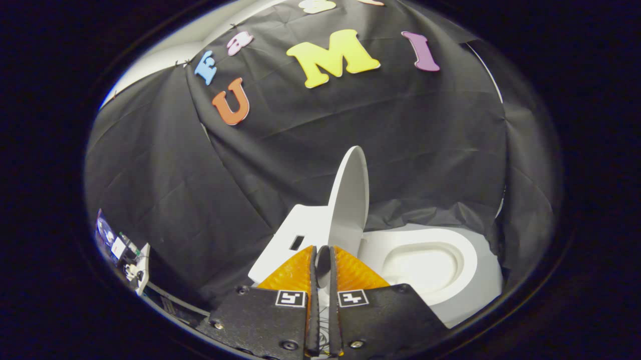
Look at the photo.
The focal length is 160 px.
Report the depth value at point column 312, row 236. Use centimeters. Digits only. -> 44.5
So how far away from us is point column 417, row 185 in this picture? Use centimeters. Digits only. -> 96.0
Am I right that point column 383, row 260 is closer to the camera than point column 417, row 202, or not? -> Yes
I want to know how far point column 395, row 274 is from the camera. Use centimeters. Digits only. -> 39.9
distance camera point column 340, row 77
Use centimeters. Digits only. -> 65.4
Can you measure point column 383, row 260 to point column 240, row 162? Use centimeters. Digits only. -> 119.9
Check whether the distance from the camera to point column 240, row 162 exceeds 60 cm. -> Yes
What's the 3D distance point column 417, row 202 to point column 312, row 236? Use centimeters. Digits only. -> 93.2
